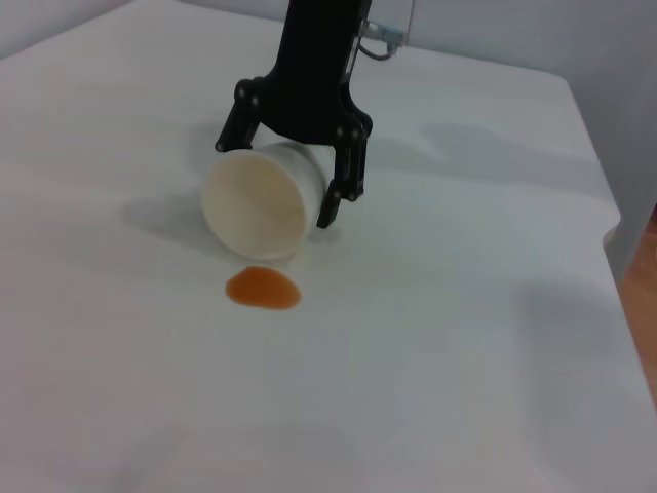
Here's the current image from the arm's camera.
1. Measured side to side, is the cup larger than 50 millimeters?
(A) No
(B) Yes
(B)
2. Can you tell how far the cup is from the camera?
(A) 398 millimeters
(B) 1839 millimeters
(C) 856 millimeters
(A)
